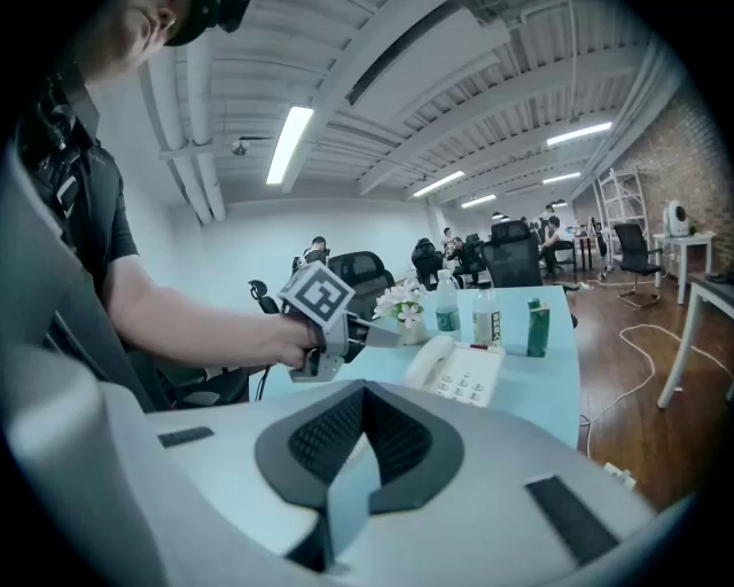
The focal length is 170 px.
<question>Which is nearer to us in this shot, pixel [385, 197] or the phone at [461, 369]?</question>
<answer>phone at [461, 369]</answer>
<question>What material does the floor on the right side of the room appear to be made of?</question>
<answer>Brown wood or wood-look planks</answer>
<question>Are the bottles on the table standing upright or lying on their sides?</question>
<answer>The bottles are standing upright.</answer>
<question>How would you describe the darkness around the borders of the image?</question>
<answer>Heavy black vignetting in the corners</answer>
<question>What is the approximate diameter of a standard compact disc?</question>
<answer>About 12 centimetres</answer>
